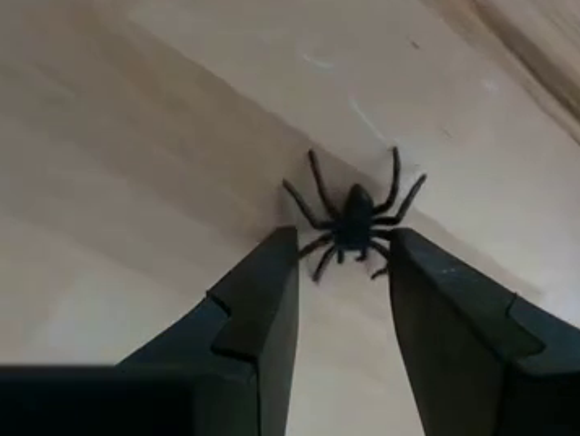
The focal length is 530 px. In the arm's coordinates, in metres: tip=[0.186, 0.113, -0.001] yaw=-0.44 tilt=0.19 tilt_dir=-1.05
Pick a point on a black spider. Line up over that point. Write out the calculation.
Black spider: at (354, 223)
Going straight down, the gripper lands at: (351, 245)
Error right in the image ~ 0.001 m
Error up in the image ~ 0.005 m
Image right, in the arm's axes = (cos(yaw), sin(yaw)) = (cos(-0.44), sin(-0.44)) = (0.905, -0.426)
Image up, in the arm's axes = (-sin(yaw), cos(yaw)) = (0.426, 0.905)
Move = error right * image right + error up * image up = 0.001 * (0.905, -0.426) + 0.005 * (0.426, 0.905) = (0.003, 0.004) m
Target = tip + move = (0.186, 0.113) + (0.003, 0.004) = (0.189, 0.117) m
Distance to move = sqrt(0.003**2 + 0.004**2) = 0.005 m
Already lined up (within 0.02 m)? 0.005 < 0.02, so yes
